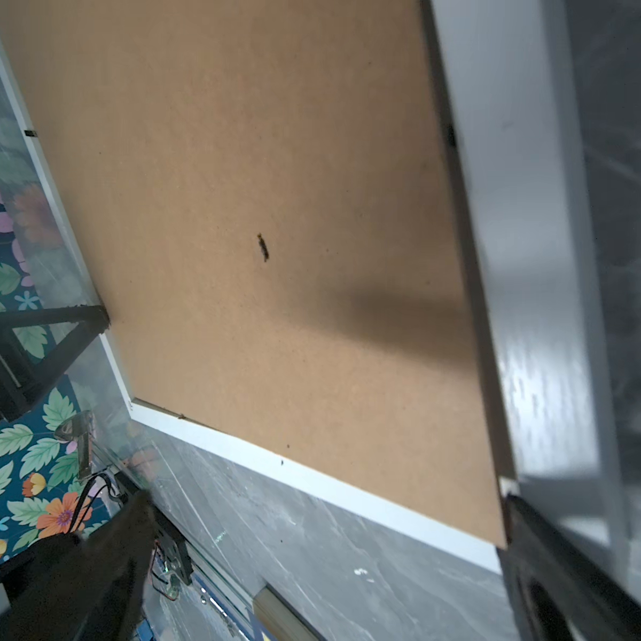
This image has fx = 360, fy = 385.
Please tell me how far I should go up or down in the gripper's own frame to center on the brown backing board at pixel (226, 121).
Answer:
8.6 centimeters up
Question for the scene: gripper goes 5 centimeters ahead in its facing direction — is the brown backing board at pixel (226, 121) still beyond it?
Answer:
yep
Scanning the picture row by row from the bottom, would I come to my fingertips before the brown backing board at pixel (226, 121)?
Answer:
yep
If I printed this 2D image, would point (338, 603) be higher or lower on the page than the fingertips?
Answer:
lower
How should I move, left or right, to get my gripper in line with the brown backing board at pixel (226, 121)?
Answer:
left
